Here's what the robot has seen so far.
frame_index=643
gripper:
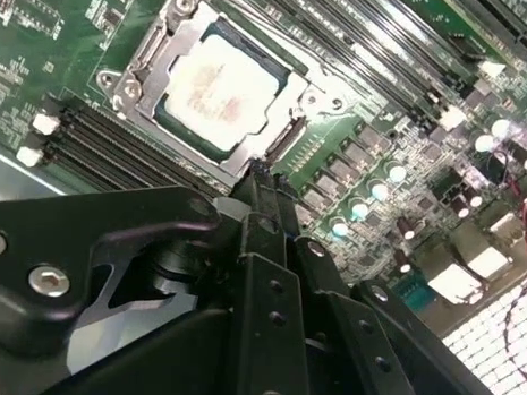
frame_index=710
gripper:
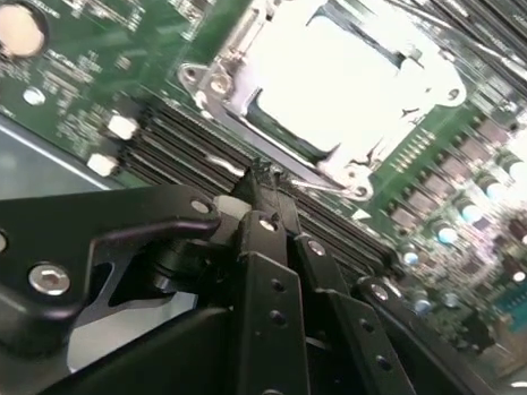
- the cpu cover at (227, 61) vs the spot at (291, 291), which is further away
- The cpu cover at (227, 61) is deeper.
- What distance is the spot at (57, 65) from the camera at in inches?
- 7 inches from the camera.
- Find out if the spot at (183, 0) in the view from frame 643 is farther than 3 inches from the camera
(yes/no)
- Yes.
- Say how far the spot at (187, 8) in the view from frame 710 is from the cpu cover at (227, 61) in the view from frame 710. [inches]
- 1 inch or so.
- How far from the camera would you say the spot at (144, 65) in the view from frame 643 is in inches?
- Depth: 8 inches.
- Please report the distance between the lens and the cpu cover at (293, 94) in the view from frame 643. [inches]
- The camera is 8 inches from the cpu cover at (293, 94) in the view from frame 643.
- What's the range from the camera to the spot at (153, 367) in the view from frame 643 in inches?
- Close to 3 inches.
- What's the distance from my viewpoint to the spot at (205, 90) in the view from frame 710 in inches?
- The camera is 7 inches from the spot at (205, 90) in the view from frame 710.
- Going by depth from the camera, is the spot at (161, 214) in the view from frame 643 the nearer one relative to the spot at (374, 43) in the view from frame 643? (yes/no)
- Yes.
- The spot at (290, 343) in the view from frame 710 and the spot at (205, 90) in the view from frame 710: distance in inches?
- Roughly 5 inches in a straight line.
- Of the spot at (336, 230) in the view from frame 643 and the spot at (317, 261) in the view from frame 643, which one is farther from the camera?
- the spot at (336, 230) in the view from frame 643
